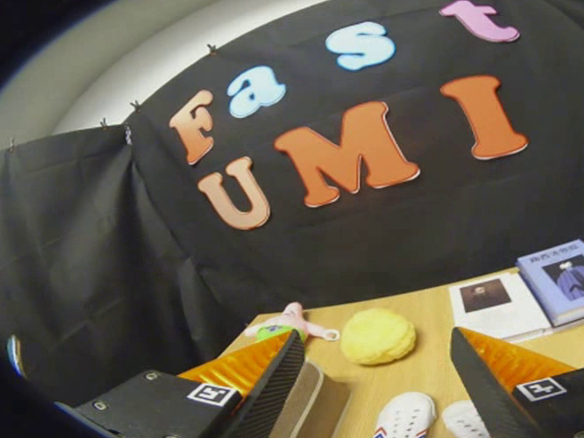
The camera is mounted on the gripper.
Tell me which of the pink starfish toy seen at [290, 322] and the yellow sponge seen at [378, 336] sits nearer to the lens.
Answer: The yellow sponge.
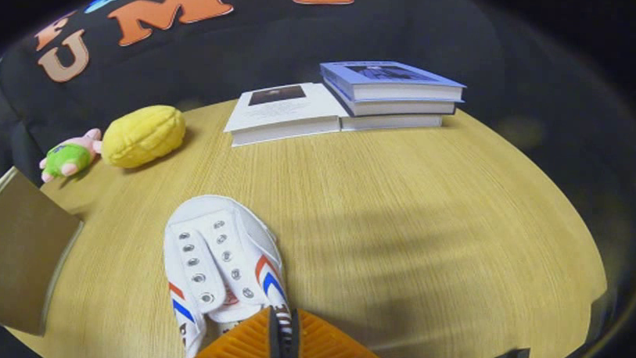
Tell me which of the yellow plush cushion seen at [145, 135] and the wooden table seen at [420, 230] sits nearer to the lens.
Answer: The wooden table.
